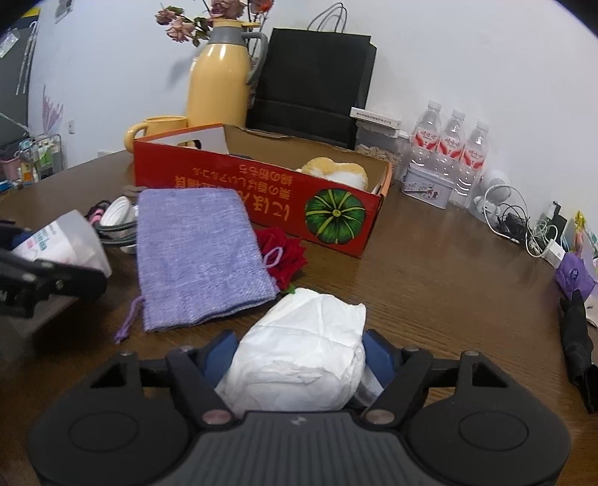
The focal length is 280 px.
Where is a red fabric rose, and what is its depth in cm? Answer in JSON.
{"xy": [283, 254], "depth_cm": 20.9}
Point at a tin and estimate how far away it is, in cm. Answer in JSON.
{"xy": [428, 186], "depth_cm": 52.1}
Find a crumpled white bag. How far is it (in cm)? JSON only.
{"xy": [302, 354], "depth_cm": 11.6}
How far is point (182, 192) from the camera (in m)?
0.230
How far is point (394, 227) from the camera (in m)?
0.379
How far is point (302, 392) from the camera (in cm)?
10.6
